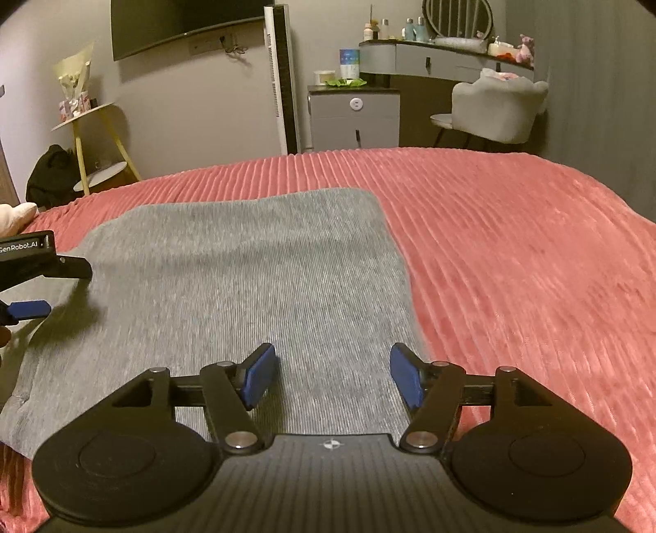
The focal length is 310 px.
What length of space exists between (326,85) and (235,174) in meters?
1.162

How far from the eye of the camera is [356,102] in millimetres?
1175

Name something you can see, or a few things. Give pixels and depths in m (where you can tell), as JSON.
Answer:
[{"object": "bedspread", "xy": [512, 267], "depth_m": 0.252}, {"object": "dressing table", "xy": [443, 53], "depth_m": 1.041}, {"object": "yellow-legged side table", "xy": [80, 156]}, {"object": "grey cabinet", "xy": [353, 119], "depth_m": 1.221}, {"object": "padded chair", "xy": [496, 107], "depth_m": 0.996}, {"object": "pants", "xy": [246, 279], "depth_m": 0.237}]

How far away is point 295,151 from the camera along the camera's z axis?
57.67 inches

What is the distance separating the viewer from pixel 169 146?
157.0cm

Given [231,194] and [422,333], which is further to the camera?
[231,194]

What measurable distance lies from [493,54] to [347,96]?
91.1 centimetres

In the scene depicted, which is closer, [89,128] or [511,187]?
[511,187]

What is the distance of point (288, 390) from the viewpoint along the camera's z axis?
0.165 meters

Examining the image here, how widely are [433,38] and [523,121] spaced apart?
673 millimetres

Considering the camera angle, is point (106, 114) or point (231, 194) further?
point (106, 114)

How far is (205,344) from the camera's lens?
19.5 centimetres

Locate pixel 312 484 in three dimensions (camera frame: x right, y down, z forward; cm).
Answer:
(-0.4, 3.7, 4.6)

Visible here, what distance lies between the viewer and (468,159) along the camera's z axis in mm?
473

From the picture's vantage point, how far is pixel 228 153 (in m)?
1.684

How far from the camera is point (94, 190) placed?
4.425 ft

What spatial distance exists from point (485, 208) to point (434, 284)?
0.169 meters

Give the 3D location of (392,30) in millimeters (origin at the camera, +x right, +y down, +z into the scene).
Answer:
(310, -1322, 1207)
